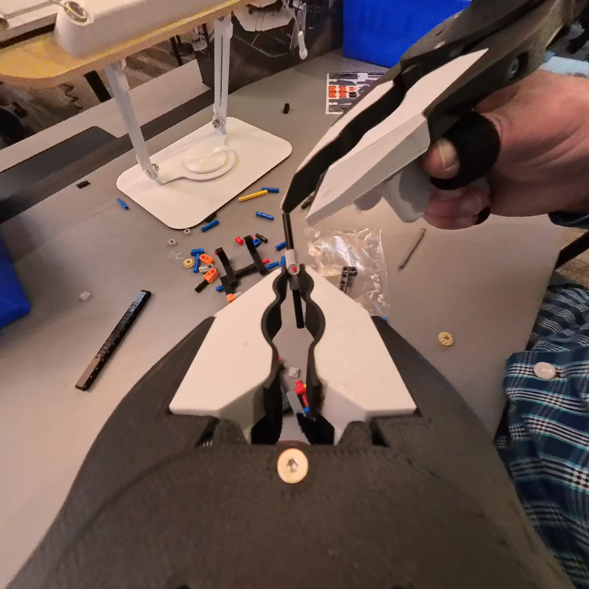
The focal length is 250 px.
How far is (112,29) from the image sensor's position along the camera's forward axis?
181 millimetres

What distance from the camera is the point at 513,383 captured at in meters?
0.187

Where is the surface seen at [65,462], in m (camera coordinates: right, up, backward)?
(-0.178, -0.130, -0.192)

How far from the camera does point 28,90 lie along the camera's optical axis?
2.003 meters

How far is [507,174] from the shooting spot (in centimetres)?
15.8

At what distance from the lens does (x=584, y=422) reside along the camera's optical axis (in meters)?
0.142

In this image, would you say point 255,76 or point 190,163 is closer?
point 190,163

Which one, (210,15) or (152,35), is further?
(210,15)

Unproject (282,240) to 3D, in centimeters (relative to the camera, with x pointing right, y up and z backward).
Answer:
(-1.5, 6.5, -29.4)

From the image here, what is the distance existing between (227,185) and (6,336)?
0.288 m

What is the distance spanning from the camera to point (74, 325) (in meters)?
0.248

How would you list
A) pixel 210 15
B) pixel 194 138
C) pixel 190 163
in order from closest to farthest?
1. pixel 210 15
2. pixel 190 163
3. pixel 194 138

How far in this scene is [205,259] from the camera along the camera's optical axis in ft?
0.906

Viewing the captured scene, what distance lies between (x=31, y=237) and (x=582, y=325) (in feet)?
2.026

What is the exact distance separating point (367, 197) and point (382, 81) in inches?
2.82

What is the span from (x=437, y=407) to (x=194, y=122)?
0.535m

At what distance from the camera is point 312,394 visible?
0.241ft

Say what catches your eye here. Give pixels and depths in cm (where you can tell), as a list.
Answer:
- clear bag (348, 261)
- tan gear (446, 339): 22.9 cm
- long black beam (115, 339): 23.2 cm
- black axle (289, 232): 14.8 cm
- small grey connector (291, 266): 14.0 cm
